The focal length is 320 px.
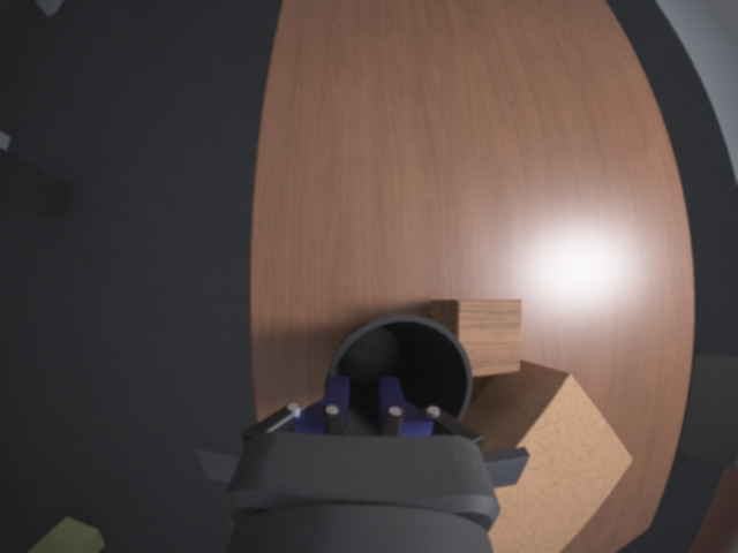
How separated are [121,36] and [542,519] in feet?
7.19

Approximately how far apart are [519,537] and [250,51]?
159.1 centimetres

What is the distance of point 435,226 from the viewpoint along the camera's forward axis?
0.26m

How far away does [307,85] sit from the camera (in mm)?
257

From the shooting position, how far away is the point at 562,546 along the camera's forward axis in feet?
0.59

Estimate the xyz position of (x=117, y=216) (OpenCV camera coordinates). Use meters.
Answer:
(-0.966, -0.232, 0.934)

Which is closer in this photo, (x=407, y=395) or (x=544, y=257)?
(x=407, y=395)

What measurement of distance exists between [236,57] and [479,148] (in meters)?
1.29

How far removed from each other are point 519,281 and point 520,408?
0.12 meters

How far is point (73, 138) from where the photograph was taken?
903 millimetres

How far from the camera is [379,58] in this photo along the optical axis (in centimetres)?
27.0

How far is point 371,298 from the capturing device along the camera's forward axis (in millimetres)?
252

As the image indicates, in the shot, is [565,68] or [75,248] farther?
[75,248]

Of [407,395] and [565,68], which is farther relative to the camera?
[565,68]

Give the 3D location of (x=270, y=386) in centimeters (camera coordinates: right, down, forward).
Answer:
(-7.9, 8.8, 23.6)

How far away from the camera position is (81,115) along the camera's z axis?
2.993 feet

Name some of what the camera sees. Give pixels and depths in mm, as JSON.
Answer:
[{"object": "box", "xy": [557, 461], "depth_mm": 181}, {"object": "cup", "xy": [407, 358], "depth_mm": 233}, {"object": "block", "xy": [484, 332], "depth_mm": 207}]

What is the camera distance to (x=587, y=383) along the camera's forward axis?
281 millimetres
